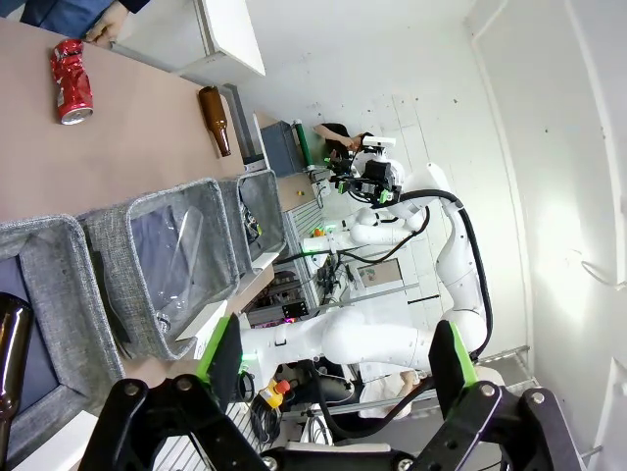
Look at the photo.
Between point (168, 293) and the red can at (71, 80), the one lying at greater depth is point (168, 293).
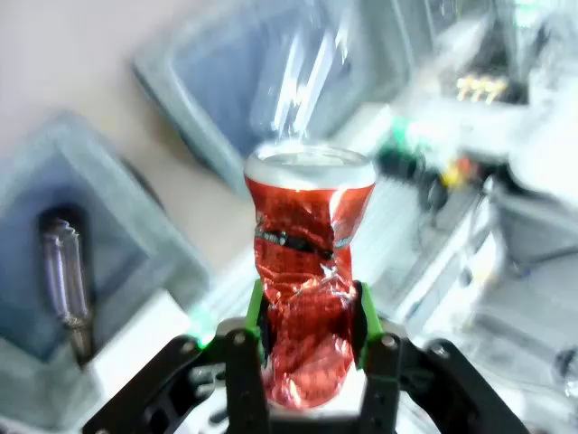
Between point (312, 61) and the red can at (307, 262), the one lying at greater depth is point (312, 61).
